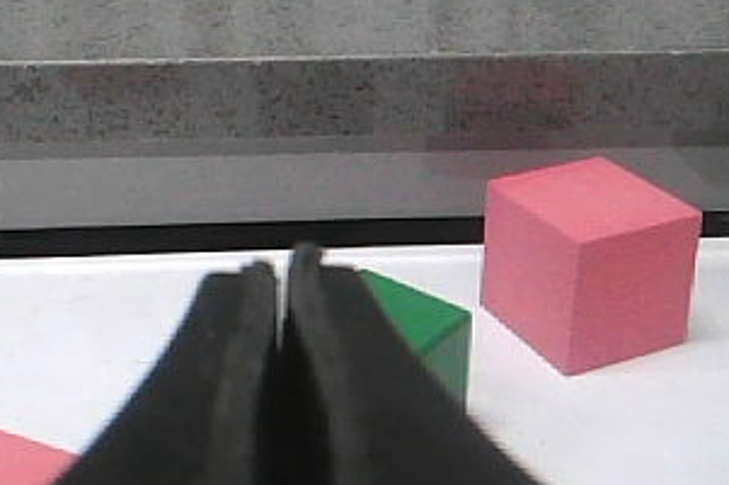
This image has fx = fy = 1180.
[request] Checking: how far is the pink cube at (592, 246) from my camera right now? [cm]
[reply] 44.6 cm from the camera.
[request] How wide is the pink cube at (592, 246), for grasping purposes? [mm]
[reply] Best guess: 81 mm.
